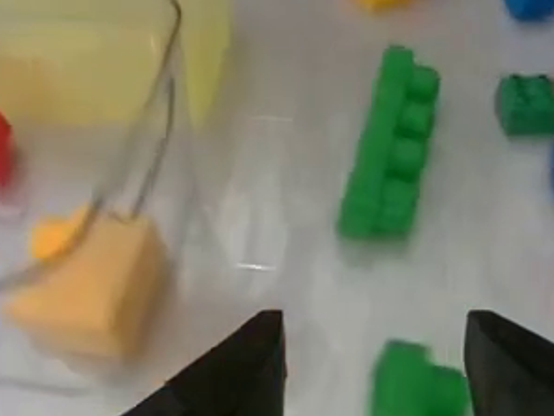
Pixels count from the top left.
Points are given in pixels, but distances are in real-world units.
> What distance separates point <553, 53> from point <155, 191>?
28.5 cm.
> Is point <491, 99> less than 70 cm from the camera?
Yes.
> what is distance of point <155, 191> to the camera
35.5 cm.
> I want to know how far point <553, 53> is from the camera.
41.4 cm.
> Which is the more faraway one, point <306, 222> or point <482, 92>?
Point <482, 92>.
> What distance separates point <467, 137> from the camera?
36.8 cm.
